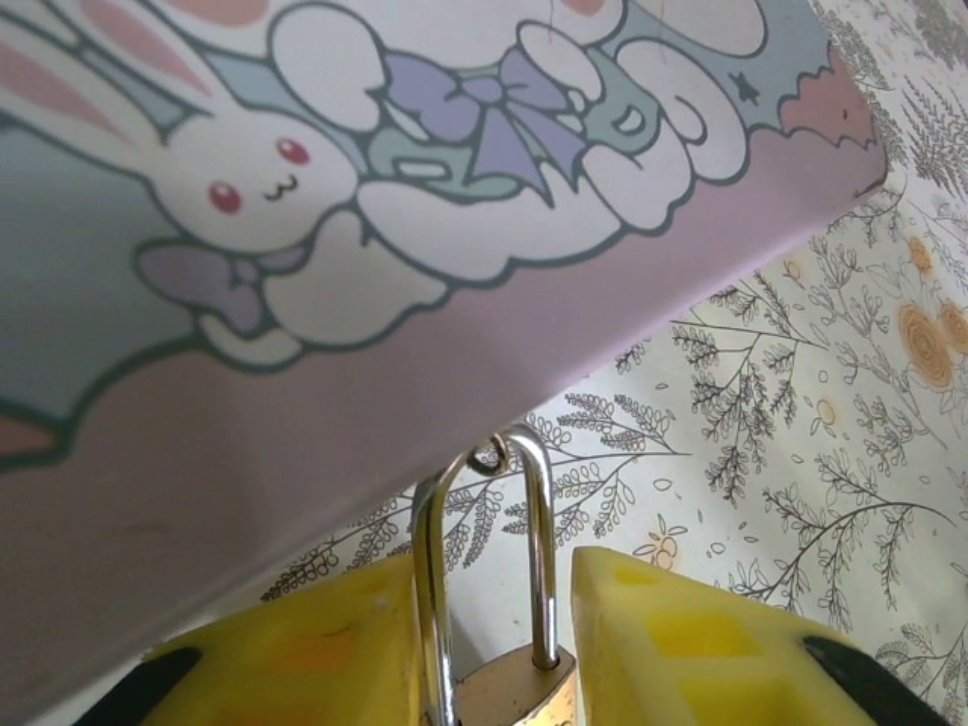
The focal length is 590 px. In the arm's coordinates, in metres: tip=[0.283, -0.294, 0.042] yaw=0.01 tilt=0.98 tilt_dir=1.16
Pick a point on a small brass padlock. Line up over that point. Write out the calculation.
Small brass padlock: at (525, 687)
Going straight down, the gripper lands at: (500, 579)
Offset right in the image ≈ 0.009 m
Offset up in the image ≈ -0.016 m
Image right, in the arm's axes = (cos(yaw), sin(yaw)) = (cos(0.01), sin(0.01)) = (1.000, 0.010)
Image up, in the arm's axes = (-sin(yaw), cos(yaw)) = (-0.010, 1.000)
Move = offset right × image right + offset up × image up = 0.009 × (1.000, 0.010) + (-0.016) × (-0.010, 1.000) = (0.009, -0.016) m
New position = tip + move = (0.283, -0.294) + (0.009, -0.016) = (0.292, -0.310) m
Length of the move = √(0.009² + (-0.016)²) = 0.018 m
Lined up before moving (within 0.02 m)? 0.018 < 0.02, so yes
